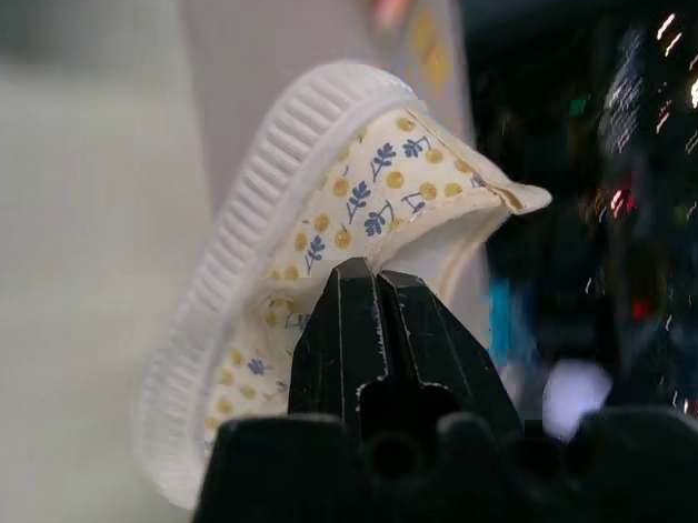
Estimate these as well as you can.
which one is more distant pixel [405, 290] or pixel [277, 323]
pixel [277, 323]
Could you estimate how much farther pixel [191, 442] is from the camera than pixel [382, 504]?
7.9 cm
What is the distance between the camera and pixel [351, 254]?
11.0 cm
